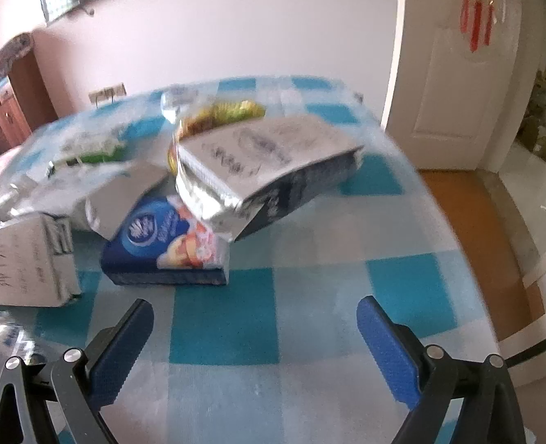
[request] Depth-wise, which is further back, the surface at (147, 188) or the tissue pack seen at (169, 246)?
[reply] the surface at (147, 188)
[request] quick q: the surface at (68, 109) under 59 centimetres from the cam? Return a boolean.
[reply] false
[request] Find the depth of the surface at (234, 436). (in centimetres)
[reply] 8.0 centimetres
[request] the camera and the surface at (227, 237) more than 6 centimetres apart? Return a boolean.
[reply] true
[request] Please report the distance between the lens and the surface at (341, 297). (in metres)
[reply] 0.127 metres
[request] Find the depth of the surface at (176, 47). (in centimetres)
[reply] 106.1 centimetres
